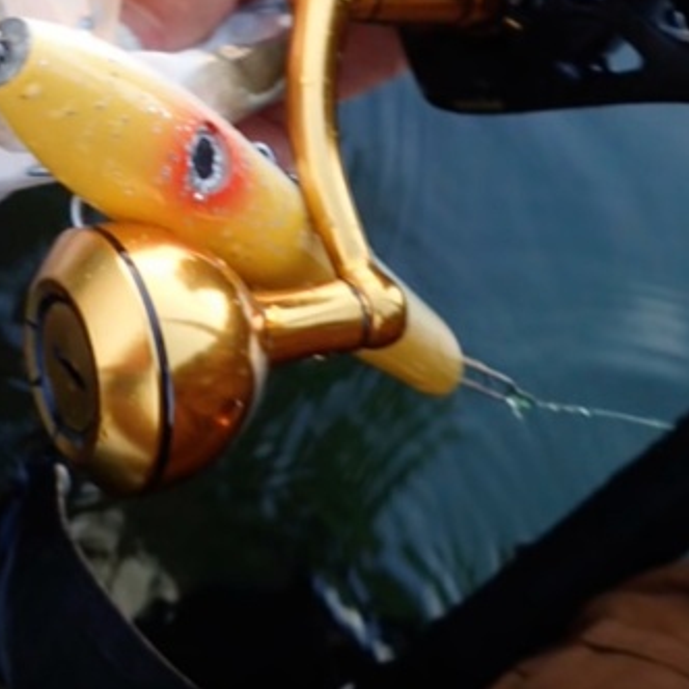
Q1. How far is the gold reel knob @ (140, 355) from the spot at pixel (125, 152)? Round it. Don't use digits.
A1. Three centimetres

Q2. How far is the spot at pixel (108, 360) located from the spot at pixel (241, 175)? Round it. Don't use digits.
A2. Four centimetres

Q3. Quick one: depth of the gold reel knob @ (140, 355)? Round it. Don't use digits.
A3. Thirty-four centimetres

